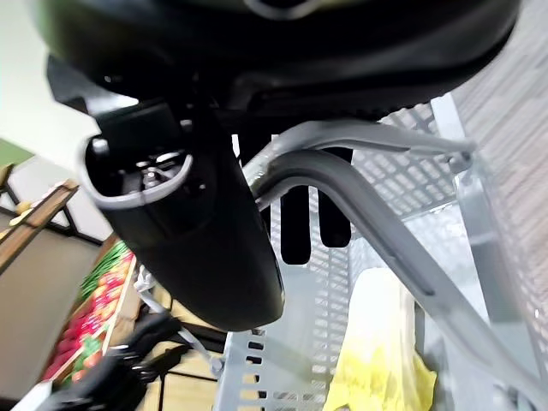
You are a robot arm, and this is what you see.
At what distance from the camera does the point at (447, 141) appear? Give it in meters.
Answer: Approximately 0.143 meters
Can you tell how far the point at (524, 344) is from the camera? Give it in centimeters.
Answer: Approximately 11.1 centimeters
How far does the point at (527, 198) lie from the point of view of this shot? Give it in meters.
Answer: Approximately 0.661 meters
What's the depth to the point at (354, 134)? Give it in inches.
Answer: Approximately 2.8 inches
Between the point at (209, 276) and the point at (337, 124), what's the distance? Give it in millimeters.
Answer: Approximately 51 millimeters
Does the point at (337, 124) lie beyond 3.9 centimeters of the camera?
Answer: Yes
